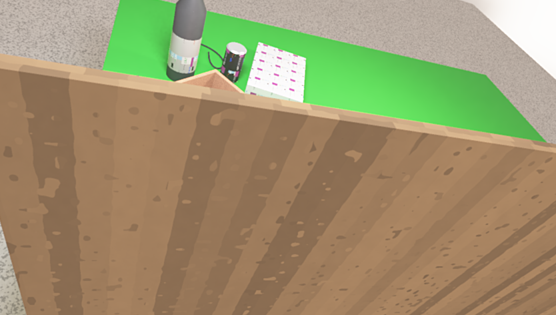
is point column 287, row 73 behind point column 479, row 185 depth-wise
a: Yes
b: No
a: Yes
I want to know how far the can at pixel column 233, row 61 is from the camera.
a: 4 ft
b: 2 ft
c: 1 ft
a: 4 ft
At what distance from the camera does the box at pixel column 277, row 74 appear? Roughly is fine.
4 ft
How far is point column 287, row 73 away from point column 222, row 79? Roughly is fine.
1 ft
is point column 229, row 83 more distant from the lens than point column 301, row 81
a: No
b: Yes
a: No
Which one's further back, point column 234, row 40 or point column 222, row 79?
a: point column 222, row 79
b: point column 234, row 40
b: point column 234, row 40
